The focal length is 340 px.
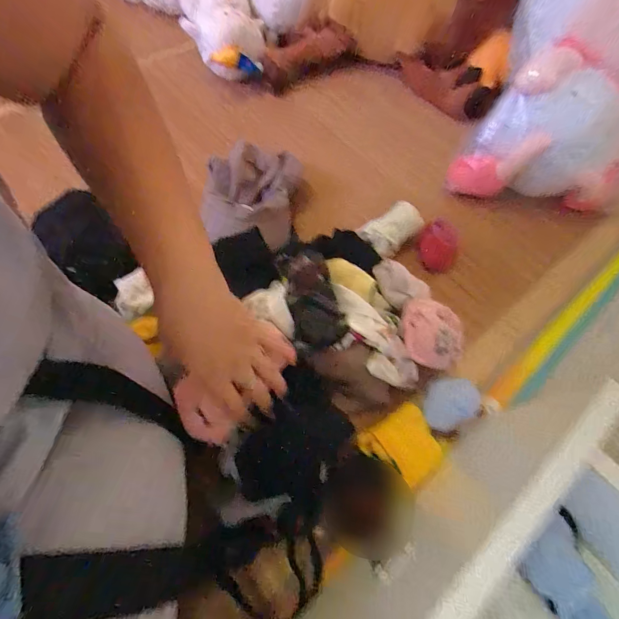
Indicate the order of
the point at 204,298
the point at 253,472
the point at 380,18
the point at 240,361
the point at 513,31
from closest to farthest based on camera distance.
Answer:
the point at 204,298 < the point at 240,361 < the point at 253,472 < the point at 513,31 < the point at 380,18

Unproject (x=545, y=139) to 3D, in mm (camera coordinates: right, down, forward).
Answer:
(334, -241, 483)

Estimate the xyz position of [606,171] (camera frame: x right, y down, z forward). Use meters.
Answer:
(0.473, -0.221, 0.543)

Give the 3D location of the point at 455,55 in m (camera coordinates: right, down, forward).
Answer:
(0.291, -0.504, 0.677)

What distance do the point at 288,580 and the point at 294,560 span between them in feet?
0.057

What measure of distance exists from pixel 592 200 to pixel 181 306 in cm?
67.0

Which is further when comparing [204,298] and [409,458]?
[409,458]

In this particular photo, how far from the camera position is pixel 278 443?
0.348m

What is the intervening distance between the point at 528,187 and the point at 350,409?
0.459 metres

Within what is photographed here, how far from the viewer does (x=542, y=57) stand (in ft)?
1.670

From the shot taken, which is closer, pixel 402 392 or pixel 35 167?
pixel 402 392

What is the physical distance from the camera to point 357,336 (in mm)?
391

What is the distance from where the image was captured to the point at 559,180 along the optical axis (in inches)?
21.41

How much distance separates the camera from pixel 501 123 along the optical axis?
1.643 feet

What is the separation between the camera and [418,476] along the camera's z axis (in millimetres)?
378

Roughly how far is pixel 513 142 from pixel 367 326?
36.5 cm

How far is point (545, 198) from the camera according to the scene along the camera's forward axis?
21.79 inches

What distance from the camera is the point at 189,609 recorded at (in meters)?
0.330

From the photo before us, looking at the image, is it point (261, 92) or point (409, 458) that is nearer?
point (409, 458)

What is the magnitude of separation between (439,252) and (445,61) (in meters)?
0.461

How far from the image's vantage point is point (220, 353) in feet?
0.918

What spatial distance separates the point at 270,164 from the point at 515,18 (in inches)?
20.83

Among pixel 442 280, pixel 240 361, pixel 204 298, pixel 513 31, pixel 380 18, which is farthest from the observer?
pixel 380 18
